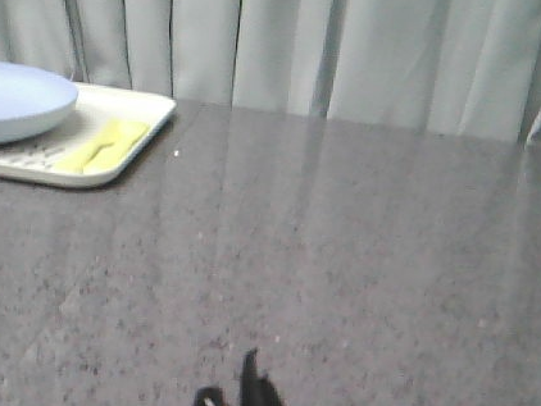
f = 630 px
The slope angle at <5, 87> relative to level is 59 deg.
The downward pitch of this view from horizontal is 22 deg.
